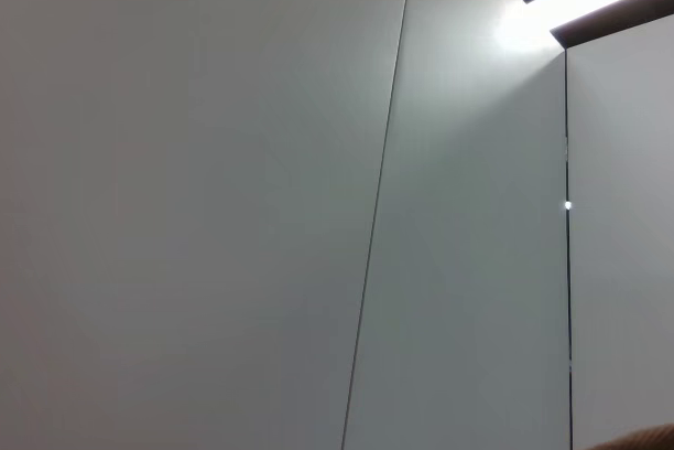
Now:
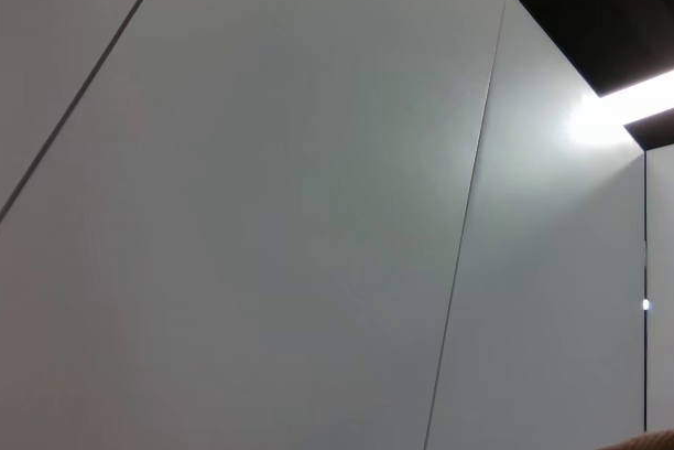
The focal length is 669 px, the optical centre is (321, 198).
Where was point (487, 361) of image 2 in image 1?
[414, 262]
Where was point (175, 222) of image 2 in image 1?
[73, 138]
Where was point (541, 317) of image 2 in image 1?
[466, 216]
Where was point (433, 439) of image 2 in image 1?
[363, 339]
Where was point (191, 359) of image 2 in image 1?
[104, 279]
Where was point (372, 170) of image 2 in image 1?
[289, 77]
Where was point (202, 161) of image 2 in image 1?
[98, 72]
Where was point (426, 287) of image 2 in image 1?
[351, 193]
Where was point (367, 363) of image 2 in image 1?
[293, 271]
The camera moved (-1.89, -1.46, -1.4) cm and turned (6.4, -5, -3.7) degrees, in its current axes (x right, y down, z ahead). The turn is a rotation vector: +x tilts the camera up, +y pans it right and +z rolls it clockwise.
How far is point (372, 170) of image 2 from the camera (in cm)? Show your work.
Same point in image 1: (289, 77)
Lens distortion: small
Without the rotation = (289, 77) rotated by (-6.4, 5, 3.7) degrees = (353, 153)
Parallax in x = 353 − 372 = -19 px
Pixels from centre = 353 − 321 = 32 px
Depth = (focal length × move right − pixels from centre × move ahead) / parallax = (669 × (-1.89) − 32 × (-1.4)) / (-19) = (-1264.41 − (-44.8)) / (-19) = -1219.61 / (-19) = 64.2 cm
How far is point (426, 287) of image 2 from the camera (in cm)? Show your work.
Same point in image 1: (351, 193)
Lens distortion: small
Without the rotation = (351, 193) rotated by (-6.4, 5, 3.7) degrees = (408, 272)
Parallax in x = 408 − 426 = -18 px
Pixels from centre = 408 − 321 = 87 px
Depth = (focal length × move right − pixels from centre × move ahead) / parallax = (669 × (-1.89) − 87 × (-1.4)) / (-18) = (-1264.41 − (-121.8)) / (-18) = -1142.61 / (-18) = 63.5 cm
